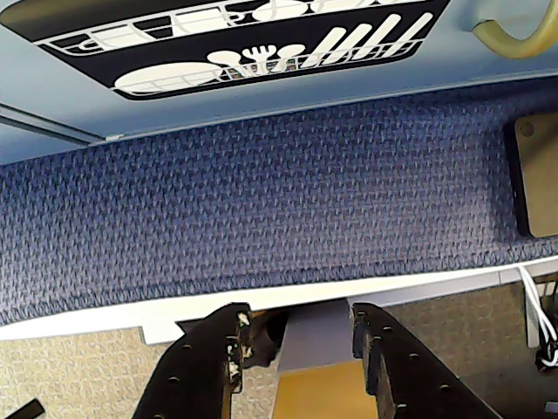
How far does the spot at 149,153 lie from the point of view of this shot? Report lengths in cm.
It's roughly 30.1 centimetres from the lens.
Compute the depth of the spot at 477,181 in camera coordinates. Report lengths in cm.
I'd say 30.2 centimetres.
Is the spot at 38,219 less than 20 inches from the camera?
yes
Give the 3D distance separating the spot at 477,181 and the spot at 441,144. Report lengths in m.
It comes to 0.028 metres.
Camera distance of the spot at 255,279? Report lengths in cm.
I'd say 30.9 centimetres.
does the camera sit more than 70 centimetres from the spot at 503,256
no
